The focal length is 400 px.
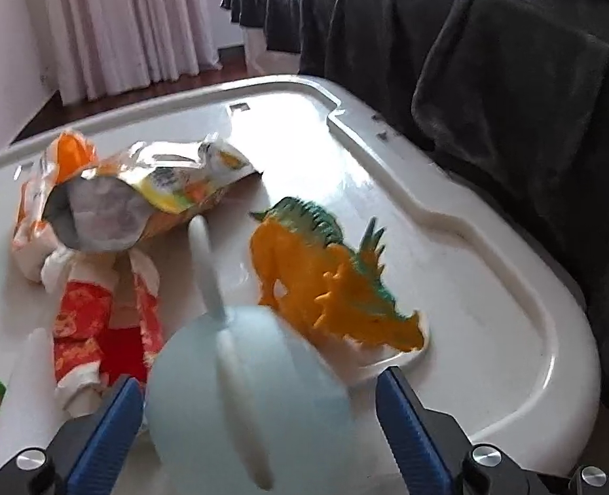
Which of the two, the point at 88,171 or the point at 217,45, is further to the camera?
the point at 217,45

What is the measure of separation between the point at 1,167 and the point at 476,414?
1.562 ft

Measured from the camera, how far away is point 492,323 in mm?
166

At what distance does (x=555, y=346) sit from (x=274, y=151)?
0.233 metres

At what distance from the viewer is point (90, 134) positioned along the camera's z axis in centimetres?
37.5

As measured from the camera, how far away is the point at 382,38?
348mm

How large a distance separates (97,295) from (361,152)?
0.206 meters

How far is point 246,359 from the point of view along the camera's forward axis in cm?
8.9

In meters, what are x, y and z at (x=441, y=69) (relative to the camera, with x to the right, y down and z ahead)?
(0.102, -0.131, 0.265)

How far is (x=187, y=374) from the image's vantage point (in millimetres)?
93

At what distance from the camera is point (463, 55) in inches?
9.74

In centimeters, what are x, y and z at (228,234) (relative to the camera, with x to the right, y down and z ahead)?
(-4.2, -0.7, 22.3)

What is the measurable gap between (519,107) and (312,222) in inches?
7.18

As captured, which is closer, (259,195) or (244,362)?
(244,362)

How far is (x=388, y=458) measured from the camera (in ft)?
0.397

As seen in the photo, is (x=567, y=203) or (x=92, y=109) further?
(x=92, y=109)

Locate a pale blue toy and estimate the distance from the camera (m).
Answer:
(249,433), 0.075 m

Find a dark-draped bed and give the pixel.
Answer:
(583, 86)

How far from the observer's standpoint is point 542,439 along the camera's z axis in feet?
0.374
